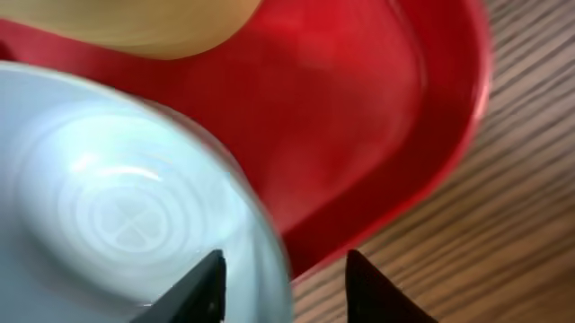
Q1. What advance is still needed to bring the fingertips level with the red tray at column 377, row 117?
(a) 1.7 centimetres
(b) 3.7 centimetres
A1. (b) 3.7 centimetres

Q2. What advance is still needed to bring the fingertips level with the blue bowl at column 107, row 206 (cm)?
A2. 1.6 centimetres

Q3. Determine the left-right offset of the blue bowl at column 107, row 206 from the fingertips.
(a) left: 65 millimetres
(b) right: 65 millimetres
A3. (a) left: 65 millimetres

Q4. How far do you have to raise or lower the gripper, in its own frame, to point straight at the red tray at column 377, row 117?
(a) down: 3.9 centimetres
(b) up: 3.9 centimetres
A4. (b) up: 3.9 centimetres

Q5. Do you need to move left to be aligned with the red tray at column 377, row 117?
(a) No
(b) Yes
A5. (a) No

